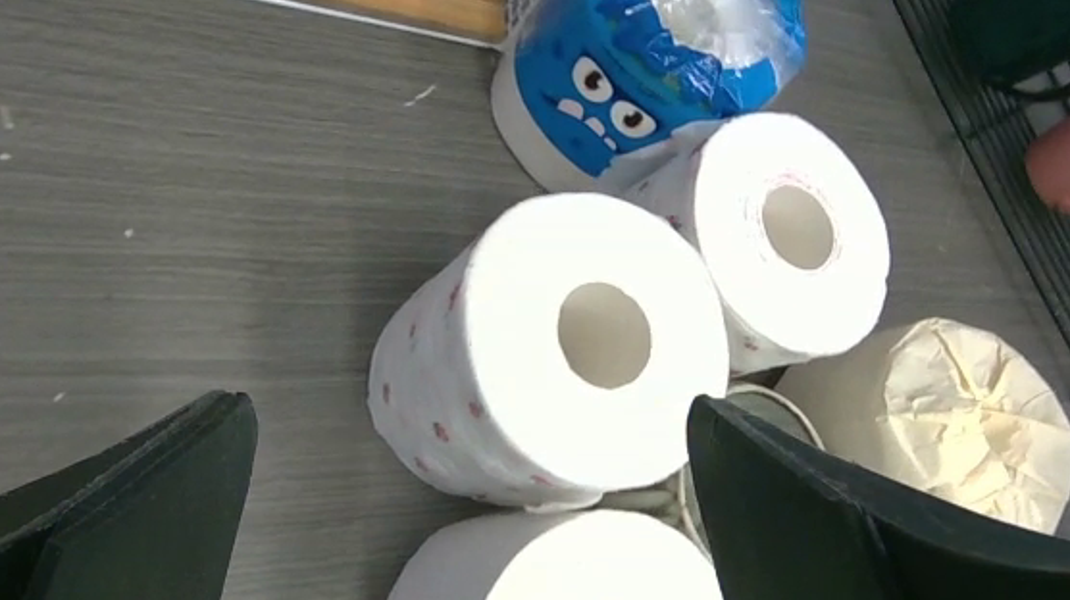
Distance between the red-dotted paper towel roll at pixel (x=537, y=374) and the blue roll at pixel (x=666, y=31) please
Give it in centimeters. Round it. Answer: Just about 16 centimeters.
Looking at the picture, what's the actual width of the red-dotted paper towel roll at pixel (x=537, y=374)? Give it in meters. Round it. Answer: That'd be about 0.10 meters.
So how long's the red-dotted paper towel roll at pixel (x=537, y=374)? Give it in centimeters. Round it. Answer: It's about 14 centimeters long.
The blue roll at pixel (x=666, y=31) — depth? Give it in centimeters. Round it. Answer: About 31 centimeters from the camera.
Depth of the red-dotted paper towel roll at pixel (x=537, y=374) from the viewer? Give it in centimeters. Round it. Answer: I'd say 25 centimeters.
